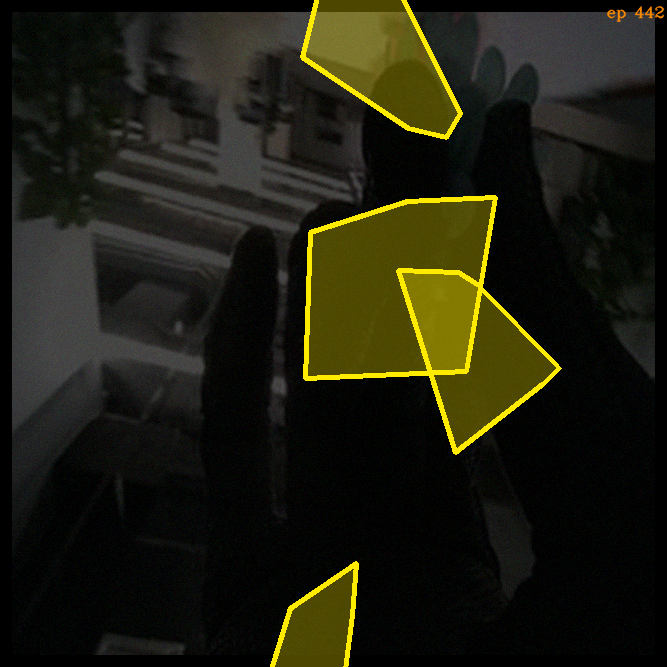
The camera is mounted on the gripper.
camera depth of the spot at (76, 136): 264 centimeters.
